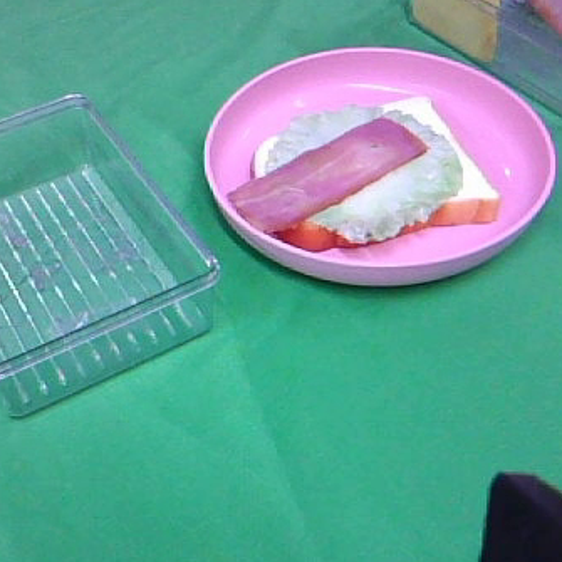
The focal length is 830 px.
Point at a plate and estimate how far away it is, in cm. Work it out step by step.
Position in the image: (502, 133)
Endpoints: (205, 166), (556, 166)
Span in the image = 556 − 205 = 351 px
Physical span ≈ 20.8 cm
Distance = focal length × physical span ÷ span in the image = 830 × 20.8 ÷ 351 = 49.2 cm
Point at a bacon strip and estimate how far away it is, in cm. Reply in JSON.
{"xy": [312, 183], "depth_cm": 49.3}
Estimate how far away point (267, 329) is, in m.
0.463
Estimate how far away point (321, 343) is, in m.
0.455
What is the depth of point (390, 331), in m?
0.457
